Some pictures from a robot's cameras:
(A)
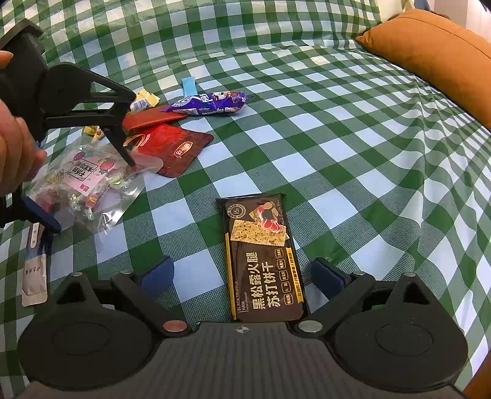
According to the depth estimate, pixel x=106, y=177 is 215 mm from the camera.
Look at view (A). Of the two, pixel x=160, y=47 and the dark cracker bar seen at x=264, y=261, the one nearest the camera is the dark cracker bar seen at x=264, y=261.
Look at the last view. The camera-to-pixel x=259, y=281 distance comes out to 141 mm.
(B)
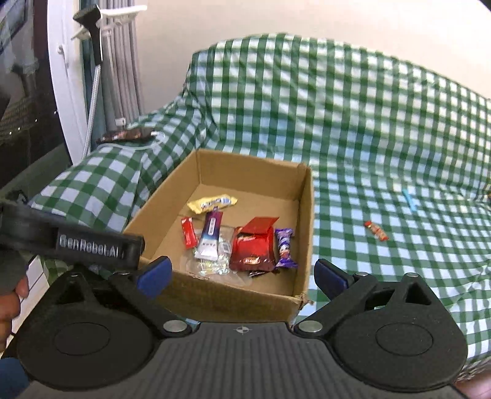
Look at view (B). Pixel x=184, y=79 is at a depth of 943 mm.
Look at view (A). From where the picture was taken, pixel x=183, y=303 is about 136 mm away.
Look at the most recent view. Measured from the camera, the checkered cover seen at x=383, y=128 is 651 mm away.
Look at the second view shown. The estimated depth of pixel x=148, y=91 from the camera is 1030 mm.
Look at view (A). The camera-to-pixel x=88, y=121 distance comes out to 153 mm.
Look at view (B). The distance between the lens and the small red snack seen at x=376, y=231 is 509 mm.
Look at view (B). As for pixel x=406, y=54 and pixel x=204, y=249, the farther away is pixel x=406, y=54.
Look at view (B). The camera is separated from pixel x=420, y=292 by 67 mm.
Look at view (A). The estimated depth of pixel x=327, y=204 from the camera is 180 mm.
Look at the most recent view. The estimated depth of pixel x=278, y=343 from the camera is 50 mm.
